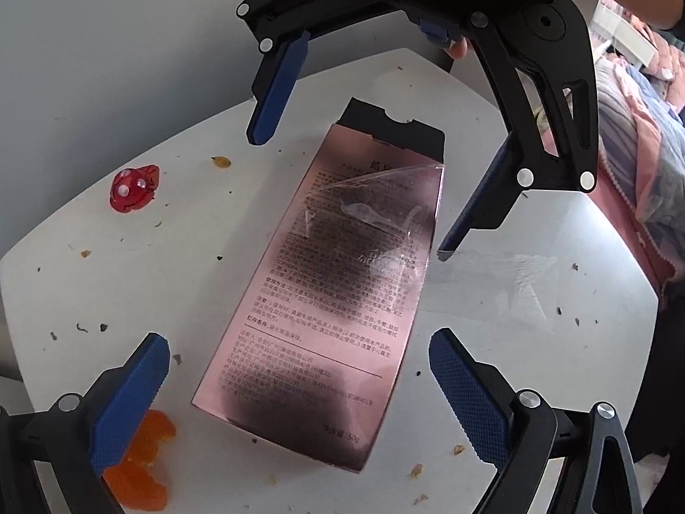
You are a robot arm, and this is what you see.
Q1. If the red toy rested centered on top of the pink box seen at 317,291, would it hide the pink box seen at 317,291 from a camera looking straight down?
A1. no

Q2. Could a hand that only just wraps around the red toy manage to wrap around the pink box seen at 317,291?
A2. no

